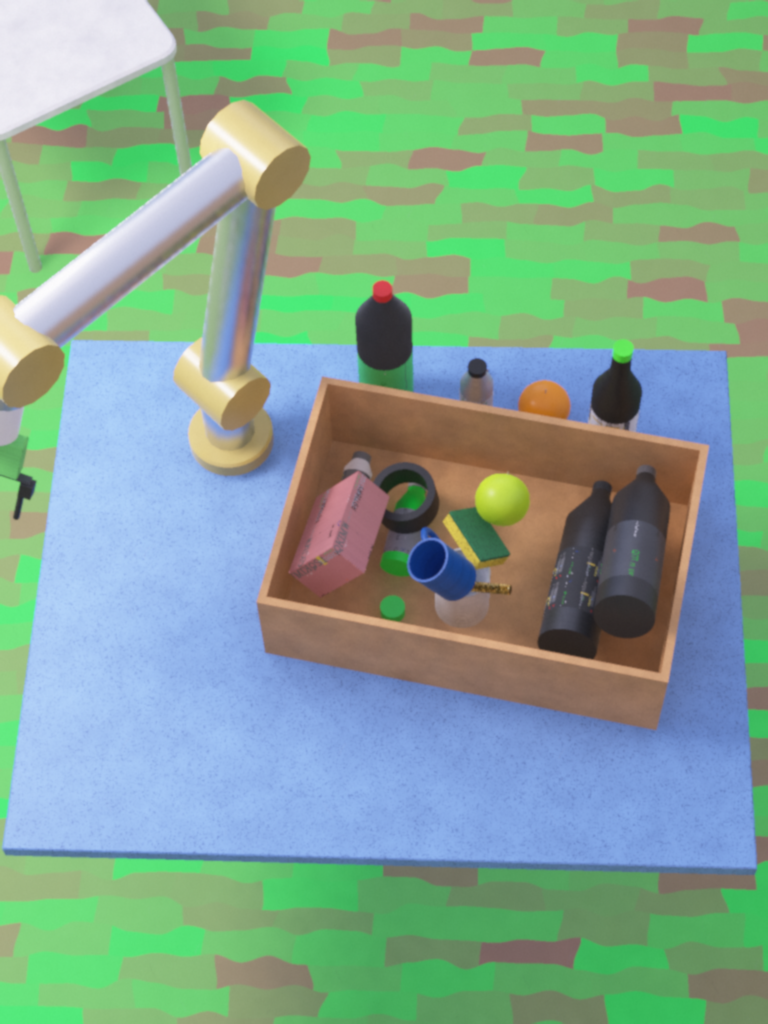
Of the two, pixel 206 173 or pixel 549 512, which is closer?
pixel 206 173

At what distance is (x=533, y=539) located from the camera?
3.101 metres

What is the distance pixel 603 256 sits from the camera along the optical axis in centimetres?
425.4

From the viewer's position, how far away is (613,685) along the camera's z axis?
2.841 m

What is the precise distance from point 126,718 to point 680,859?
33.14 inches

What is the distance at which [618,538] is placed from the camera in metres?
2.879

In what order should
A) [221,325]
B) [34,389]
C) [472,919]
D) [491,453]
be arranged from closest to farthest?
1. [34,389]
2. [221,325]
3. [491,453]
4. [472,919]

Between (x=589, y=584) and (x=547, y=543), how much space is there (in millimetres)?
201

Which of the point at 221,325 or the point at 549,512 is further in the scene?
the point at 549,512

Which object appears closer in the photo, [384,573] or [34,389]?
[34,389]

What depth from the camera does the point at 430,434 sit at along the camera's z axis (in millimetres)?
3115

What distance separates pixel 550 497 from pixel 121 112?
5.979ft

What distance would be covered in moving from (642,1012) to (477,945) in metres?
0.309

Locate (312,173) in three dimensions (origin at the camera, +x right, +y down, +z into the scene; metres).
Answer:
(-0.158, -0.748, 4.385)

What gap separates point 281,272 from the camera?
4.254 m

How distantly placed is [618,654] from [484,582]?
23.0 cm

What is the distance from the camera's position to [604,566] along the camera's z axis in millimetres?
2859

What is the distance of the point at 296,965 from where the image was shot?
3.507 meters

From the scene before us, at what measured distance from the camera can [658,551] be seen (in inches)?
113.14

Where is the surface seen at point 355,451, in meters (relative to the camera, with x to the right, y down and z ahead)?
(-0.046, -0.097, 3.188)

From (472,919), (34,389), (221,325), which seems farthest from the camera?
(472,919)

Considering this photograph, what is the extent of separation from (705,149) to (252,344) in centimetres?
177.5

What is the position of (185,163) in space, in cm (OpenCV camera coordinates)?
(-42.6, -74.8, 426.2)
